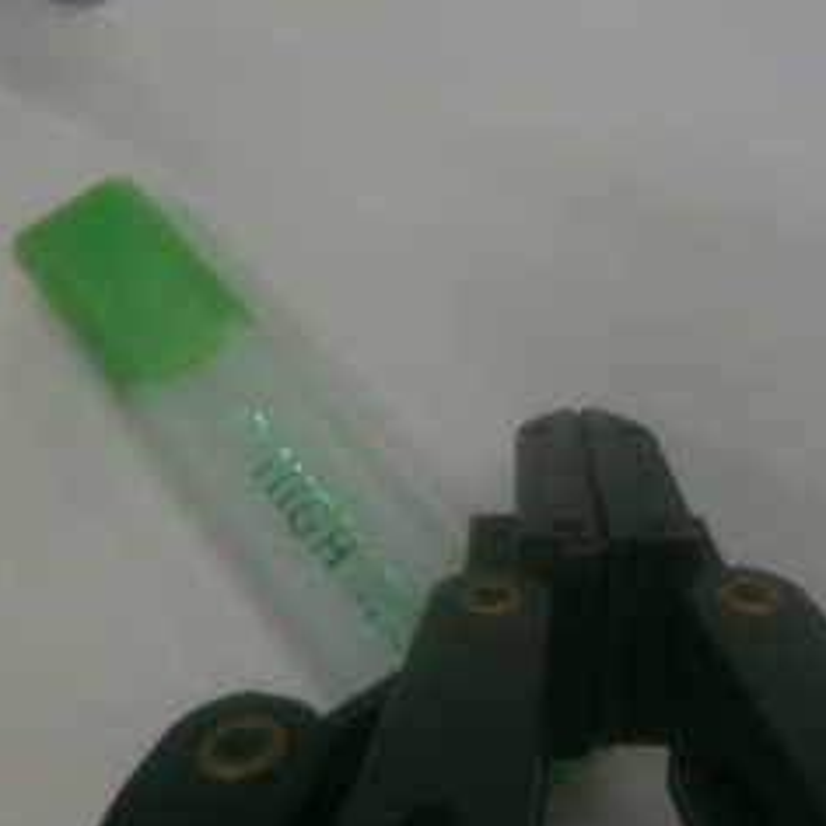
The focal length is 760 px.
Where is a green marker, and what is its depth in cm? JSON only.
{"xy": [271, 460], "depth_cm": 12.2}
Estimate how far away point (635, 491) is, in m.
0.08
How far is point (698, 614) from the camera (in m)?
0.07
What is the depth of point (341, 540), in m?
0.12
